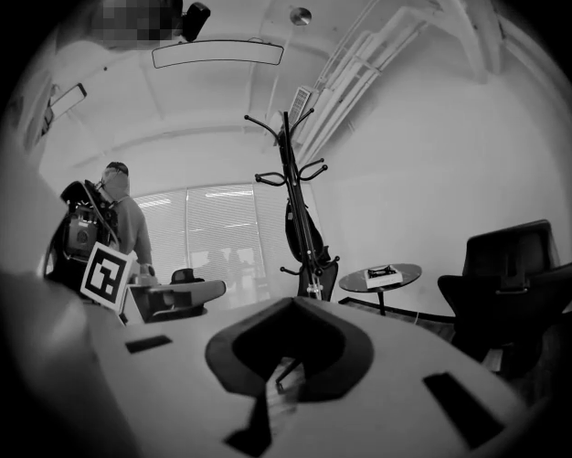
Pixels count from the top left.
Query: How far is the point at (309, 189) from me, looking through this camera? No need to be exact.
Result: 8 feet
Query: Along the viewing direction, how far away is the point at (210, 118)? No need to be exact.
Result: 6 feet
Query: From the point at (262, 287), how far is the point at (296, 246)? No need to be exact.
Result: 6 feet
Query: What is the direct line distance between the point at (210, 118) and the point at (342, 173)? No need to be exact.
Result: 8 feet
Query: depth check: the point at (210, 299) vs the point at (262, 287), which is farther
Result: the point at (262, 287)
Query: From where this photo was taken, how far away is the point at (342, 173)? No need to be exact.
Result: 7 feet
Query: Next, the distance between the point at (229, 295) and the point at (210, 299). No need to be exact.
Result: 6 feet
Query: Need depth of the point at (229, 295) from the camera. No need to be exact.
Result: 6 feet
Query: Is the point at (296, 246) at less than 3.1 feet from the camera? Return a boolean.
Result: true
